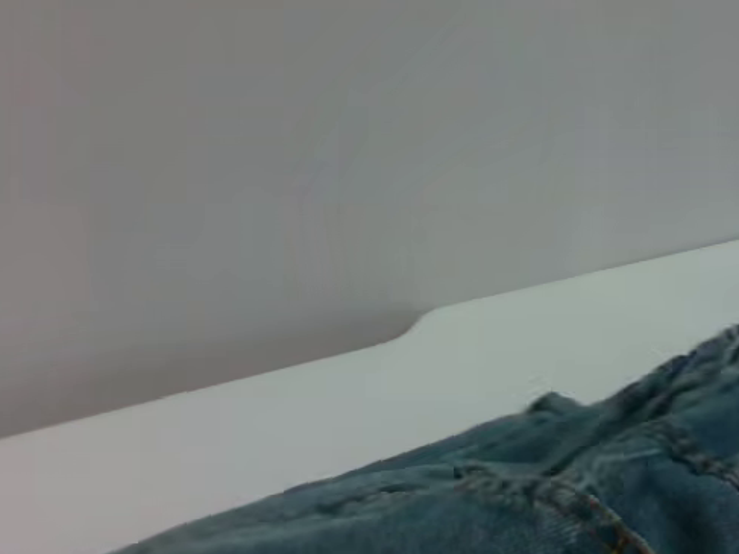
Which one's further back, the spot at pixel (651, 107) or the spot at pixel (179, 307)?
A: the spot at pixel (179, 307)
B: the spot at pixel (651, 107)
Answer:
B
